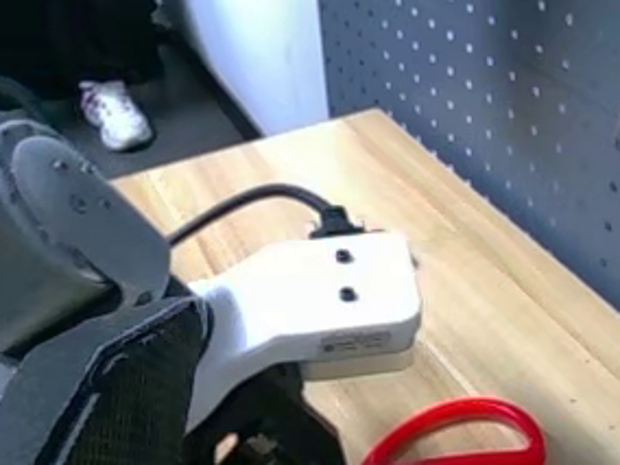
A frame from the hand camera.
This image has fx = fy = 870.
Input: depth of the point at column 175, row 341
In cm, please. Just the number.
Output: 9.7
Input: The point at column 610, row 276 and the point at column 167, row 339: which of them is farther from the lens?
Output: point at column 610, row 276
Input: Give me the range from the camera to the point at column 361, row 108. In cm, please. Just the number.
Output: 75.0
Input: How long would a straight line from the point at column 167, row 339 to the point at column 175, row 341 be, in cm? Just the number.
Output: 0.4
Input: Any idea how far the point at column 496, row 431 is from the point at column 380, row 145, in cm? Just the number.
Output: 28.5
